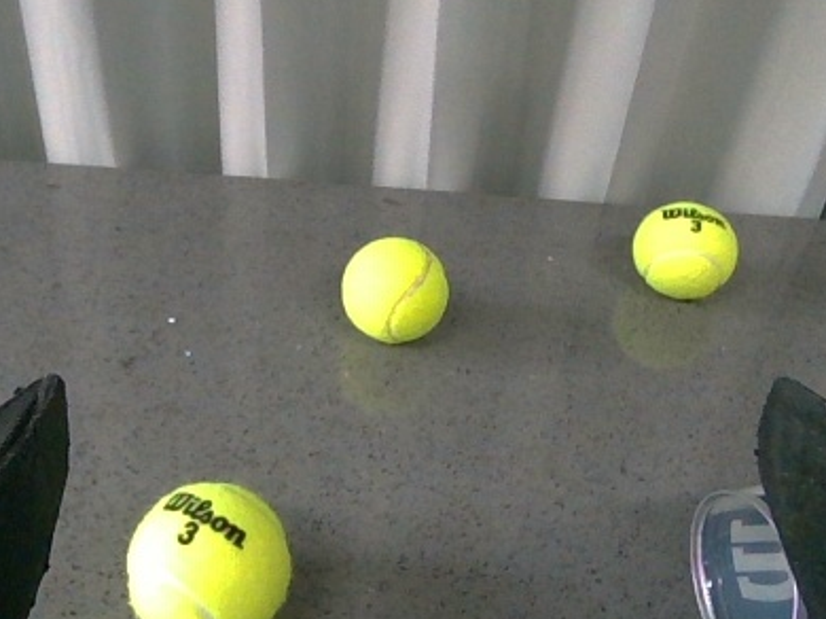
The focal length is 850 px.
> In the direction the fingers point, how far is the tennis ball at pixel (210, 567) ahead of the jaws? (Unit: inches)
5.6
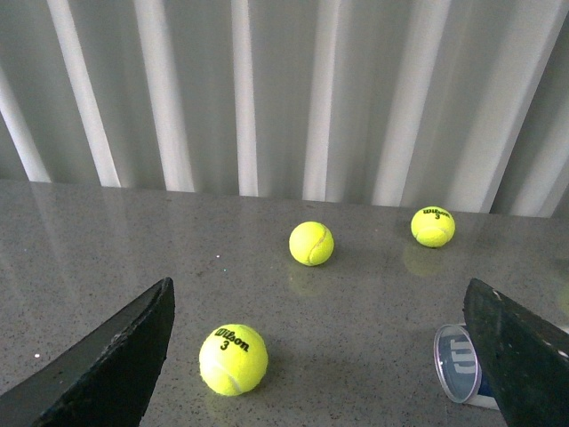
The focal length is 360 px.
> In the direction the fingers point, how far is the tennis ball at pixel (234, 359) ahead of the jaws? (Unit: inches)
5.6
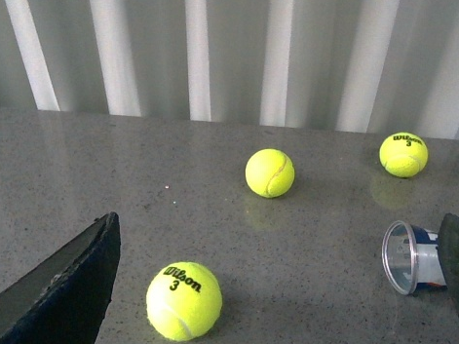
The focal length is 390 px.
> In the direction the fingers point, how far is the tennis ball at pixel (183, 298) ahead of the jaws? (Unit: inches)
5.7
